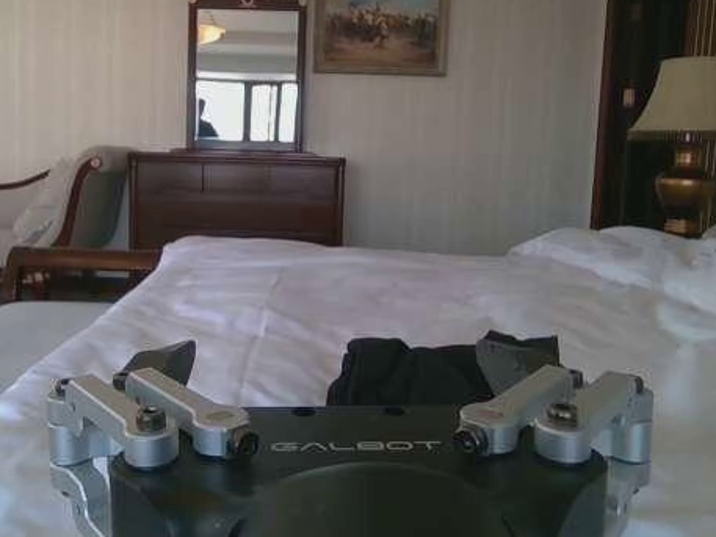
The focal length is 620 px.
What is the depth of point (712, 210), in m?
2.58
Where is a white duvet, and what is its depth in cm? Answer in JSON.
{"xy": [271, 309], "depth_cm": 101.4}
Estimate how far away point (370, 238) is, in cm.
374.8
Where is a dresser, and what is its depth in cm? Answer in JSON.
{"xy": [229, 194], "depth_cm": 323.6}
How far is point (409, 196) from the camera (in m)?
3.73
